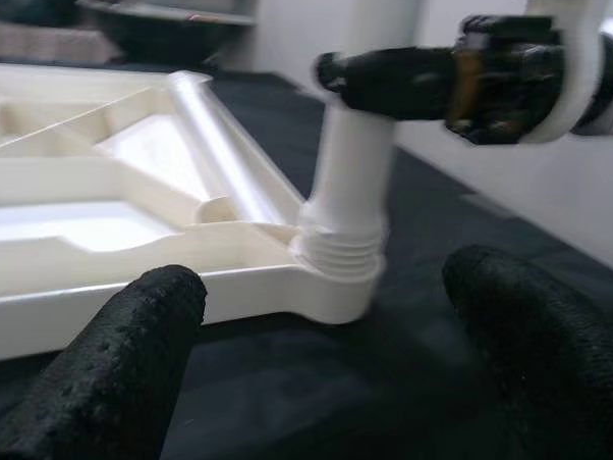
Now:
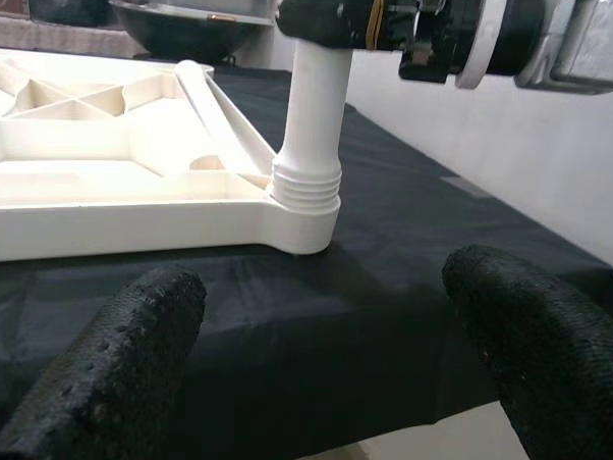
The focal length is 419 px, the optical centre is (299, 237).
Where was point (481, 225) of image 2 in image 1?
[514, 256]
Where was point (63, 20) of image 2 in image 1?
[27, 21]
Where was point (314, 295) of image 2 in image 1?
[359, 377]
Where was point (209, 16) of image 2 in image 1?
[190, 16]
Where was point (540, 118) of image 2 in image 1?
hidden
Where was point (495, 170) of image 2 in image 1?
[517, 187]
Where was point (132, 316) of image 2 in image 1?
on the gripper
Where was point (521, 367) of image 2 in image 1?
on the gripper
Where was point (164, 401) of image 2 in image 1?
on the gripper
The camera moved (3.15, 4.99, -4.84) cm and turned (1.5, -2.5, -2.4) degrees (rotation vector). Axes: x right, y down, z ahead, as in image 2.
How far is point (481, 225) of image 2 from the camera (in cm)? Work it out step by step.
Match in image 1: (514, 256)
Lens distortion: small
Corrected for the turn = (514, 256) rotated by (-1.5, 2.5, 2.4) degrees = (537, 277)
Shift in x = 537 - 481 = 56 px
Pixels from centre = 537 - 299 = 238 px
Depth = (focal length * move right - pixels from centre * move ahead) / shift = (419 * 3.15 - 238 * (-4.84)) / 56 = (1319.85 - (-1151.92)) / 56 = 2471.77 / 56 = 44.1 cm
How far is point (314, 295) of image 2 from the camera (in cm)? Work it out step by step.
Match in image 1: (359, 377)
Lens distortion: small
Corrected for the turn = (359, 377) rotated by (-1.5, 2.5, 2.4) degrees = (372, 393)
Shift in y = 393 - 295 = 98 px
Pixels from centre = 393 - 237 = 156 px
Depth = (focal length * move down - pixels from centre * move ahead) / shift = (419 * 4.99 - 156 * (-4.84)) / 98 = (2090.81 - (-755.04)) / 98 = 2845.85 / 98 = 29.0 cm
